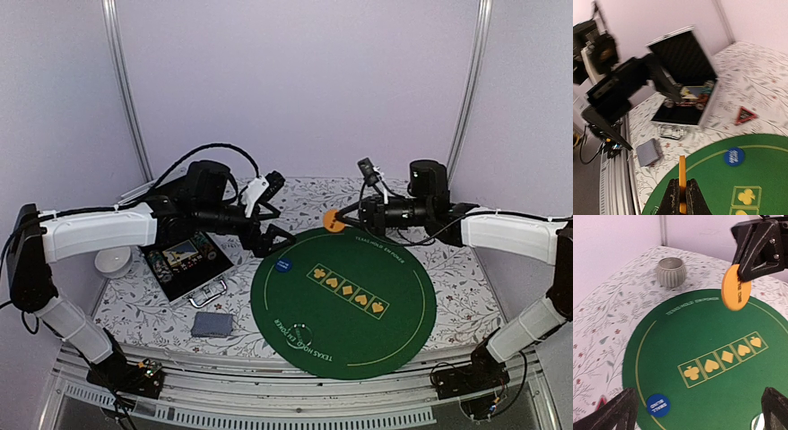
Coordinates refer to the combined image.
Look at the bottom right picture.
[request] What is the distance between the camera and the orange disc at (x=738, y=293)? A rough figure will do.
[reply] Somewhere near 15cm.
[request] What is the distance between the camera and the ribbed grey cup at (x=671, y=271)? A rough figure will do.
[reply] Somewhere near 43cm.
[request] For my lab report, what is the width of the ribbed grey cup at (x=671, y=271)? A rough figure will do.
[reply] Around 9cm across.
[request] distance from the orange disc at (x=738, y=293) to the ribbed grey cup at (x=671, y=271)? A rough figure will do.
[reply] It's about 32cm.
